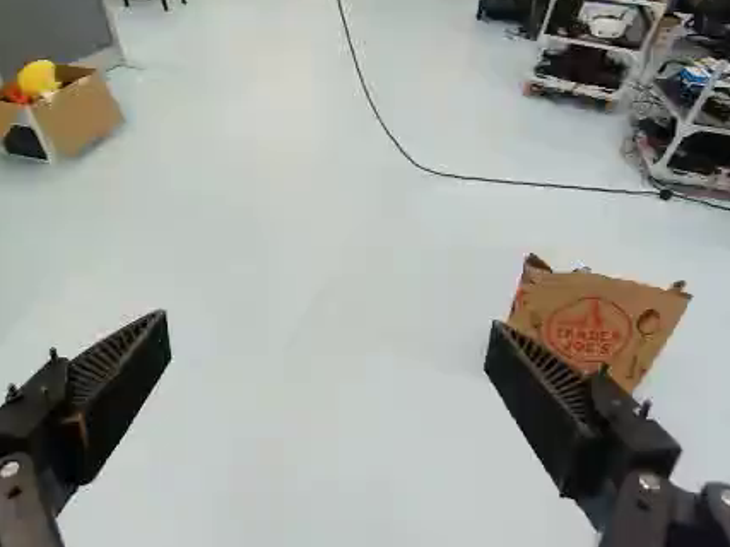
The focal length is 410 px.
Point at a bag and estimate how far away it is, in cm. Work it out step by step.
Location: (602, 323)
Edges: (518, 284), (666, 341)
Span in the image = sqrt((666 - 518)**2 + (341 - 284)**2) = 159 px
Physical span ~ 36.0 cm
Distance = focal length * physical span / span in the image = 410 * 36.0 / 159 = 92.8 cm
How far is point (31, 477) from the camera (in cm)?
9.9
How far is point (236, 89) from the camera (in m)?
2.53
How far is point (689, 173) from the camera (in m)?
1.76
